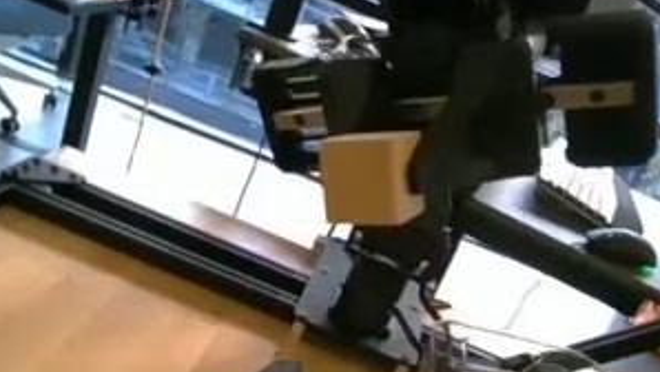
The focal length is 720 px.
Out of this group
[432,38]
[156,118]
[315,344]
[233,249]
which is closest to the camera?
[432,38]

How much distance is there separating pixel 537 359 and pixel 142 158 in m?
2.480

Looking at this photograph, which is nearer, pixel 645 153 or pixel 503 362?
pixel 645 153

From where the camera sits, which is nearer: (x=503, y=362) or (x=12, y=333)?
(x=12, y=333)

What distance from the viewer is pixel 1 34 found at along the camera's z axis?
299.8 cm

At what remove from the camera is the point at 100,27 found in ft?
7.529

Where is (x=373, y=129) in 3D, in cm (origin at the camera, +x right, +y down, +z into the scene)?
(2.2, -2.7, 36.0)

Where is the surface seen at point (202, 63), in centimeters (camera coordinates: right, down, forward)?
(-60.6, -57.7, 353.9)

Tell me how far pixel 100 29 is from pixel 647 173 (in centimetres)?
259.7

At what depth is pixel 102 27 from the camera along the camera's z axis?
2.295 m

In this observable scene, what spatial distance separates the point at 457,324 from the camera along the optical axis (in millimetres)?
745

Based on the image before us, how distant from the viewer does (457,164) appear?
31.1 cm

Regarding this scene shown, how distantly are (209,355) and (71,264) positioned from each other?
0.163 m

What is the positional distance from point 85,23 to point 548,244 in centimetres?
175.8

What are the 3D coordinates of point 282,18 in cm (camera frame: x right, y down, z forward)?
(-7.8, -27.2, 122.6)

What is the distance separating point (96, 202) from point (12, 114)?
253.5cm

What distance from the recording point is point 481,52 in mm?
330

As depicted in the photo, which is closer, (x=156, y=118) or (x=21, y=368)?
(x=21, y=368)

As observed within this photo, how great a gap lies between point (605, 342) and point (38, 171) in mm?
600

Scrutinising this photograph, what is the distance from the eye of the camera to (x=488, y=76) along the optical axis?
323mm

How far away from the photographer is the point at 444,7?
0.364 meters

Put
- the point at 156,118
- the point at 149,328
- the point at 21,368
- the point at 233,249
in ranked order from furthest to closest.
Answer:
the point at 156,118 > the point at 233,249 > the point at 149,328 > the point at 21,368

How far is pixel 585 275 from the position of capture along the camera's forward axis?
1.025m
